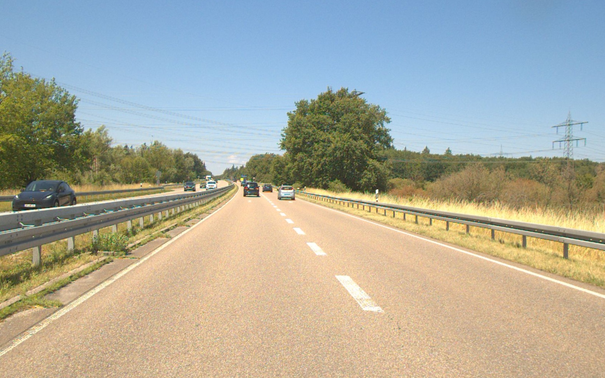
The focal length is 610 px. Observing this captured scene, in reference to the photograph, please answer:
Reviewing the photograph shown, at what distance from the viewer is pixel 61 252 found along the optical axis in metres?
12.0

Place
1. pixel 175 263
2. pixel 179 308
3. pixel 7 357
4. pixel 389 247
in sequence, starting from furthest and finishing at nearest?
pixel 389 247
pixel 175 263
pixel 179 308
pixel 7 357

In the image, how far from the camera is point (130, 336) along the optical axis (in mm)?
6156

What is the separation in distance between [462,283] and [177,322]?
498 centimetres

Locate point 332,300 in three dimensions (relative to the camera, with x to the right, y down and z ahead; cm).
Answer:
(40, 144, 834)

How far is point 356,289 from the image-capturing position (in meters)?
9.12

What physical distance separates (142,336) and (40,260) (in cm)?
556

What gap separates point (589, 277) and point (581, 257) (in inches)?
114

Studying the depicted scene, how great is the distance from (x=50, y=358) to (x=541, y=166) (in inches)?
1676

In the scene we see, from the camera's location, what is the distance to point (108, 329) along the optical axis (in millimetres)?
6453

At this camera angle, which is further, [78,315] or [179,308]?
[179,308]

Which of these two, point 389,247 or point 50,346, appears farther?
point 389,247

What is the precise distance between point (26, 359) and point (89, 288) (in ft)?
12.0

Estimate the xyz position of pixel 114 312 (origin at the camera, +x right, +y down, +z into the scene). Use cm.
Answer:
(-224, 140, 726)

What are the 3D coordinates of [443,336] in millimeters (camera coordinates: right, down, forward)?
(1435, 1443, 6298)

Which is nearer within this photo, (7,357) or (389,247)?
(7,357)

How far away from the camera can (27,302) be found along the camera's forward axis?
24.8 ft

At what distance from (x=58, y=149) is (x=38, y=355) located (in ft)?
212

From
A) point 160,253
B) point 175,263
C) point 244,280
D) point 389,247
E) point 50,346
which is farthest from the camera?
point 389,247

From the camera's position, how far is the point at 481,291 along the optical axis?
9141 mm

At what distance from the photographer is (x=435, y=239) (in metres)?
18.2

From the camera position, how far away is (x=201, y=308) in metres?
7.54

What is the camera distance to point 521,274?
10.9m
